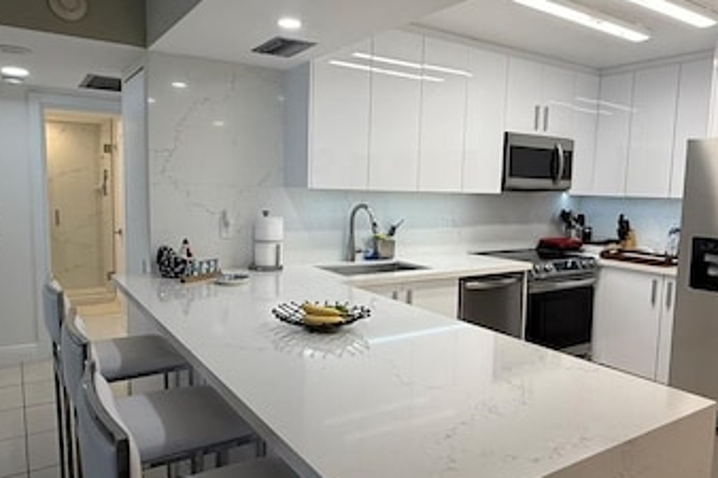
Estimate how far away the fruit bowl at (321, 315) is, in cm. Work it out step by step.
Endpoints: (272, 311), (370, 315)
Actual size: about 34.3 cm
Apparent size = sqrt((370 - 272)^2 + (315 - 311)^2) = 98 px
Focal length: about 560 px
Depth = focal length * actual size / apparent size = 560 * 34.3 / 98 = 196.0 cm
